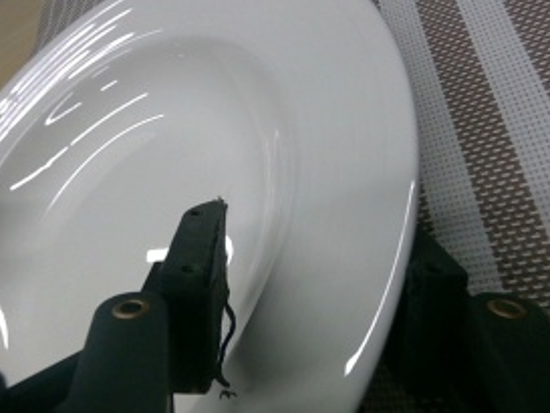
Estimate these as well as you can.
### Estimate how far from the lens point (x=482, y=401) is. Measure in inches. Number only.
2.6

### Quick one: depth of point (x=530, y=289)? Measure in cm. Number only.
9.8

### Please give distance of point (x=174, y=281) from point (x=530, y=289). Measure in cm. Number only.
7.7

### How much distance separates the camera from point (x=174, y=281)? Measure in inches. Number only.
2.7

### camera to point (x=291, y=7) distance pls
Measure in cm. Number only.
12.0

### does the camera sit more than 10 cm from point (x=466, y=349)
no

